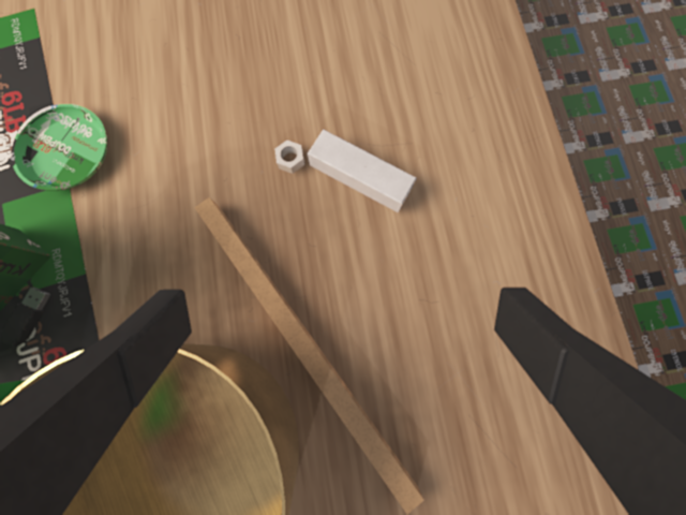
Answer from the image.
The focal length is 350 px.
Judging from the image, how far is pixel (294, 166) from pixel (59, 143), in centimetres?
About 18 cm
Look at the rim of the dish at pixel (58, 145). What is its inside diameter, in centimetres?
About 7 cm
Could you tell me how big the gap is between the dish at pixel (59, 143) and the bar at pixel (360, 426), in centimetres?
About 8 cm
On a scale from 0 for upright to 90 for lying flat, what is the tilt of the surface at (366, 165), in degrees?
About 90°
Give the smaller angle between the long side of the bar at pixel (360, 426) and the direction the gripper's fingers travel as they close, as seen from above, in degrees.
About 54°
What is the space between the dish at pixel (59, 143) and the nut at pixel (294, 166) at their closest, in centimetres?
About 13 cm
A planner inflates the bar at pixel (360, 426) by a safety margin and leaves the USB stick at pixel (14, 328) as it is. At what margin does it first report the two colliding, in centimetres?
About 12 cm
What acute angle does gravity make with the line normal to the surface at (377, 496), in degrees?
About 0°
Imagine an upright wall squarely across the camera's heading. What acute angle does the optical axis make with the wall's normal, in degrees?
About 78°
